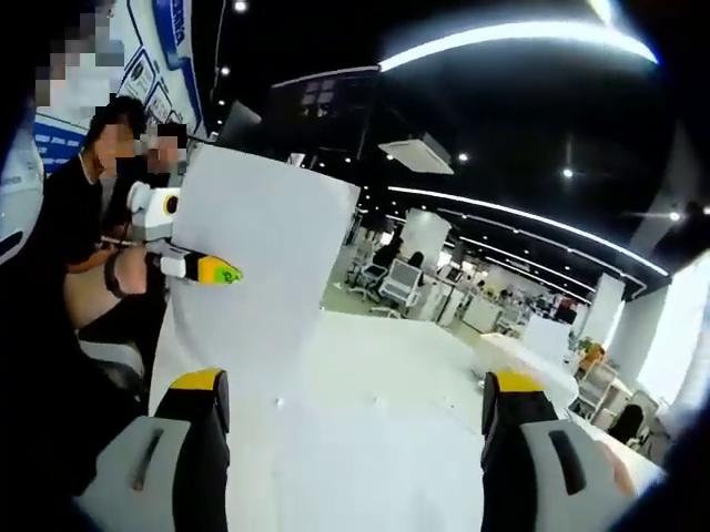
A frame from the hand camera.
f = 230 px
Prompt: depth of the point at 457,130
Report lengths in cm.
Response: about 244.1 cm

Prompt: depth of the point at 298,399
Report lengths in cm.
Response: about 34.3 cm

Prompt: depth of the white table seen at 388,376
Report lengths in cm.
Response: about 52.8 cm

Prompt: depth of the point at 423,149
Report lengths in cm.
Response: about 280.3 cm

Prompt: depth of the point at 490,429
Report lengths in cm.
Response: about 6.4 cm

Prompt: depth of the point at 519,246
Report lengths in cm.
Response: about 482.7 cm

